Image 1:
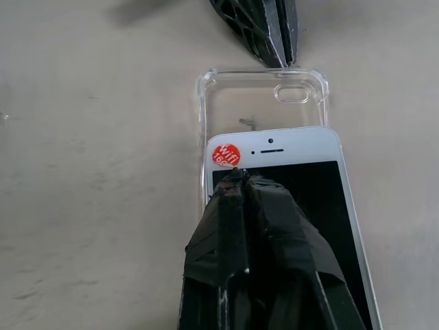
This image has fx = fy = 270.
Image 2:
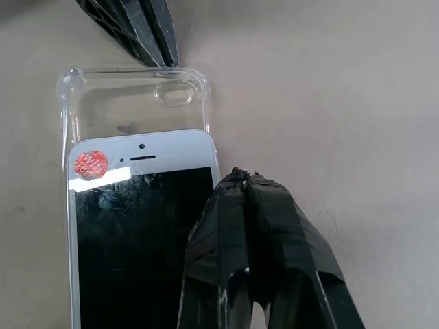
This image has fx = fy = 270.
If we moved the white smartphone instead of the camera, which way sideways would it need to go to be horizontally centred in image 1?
left
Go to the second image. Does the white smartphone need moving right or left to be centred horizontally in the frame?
right
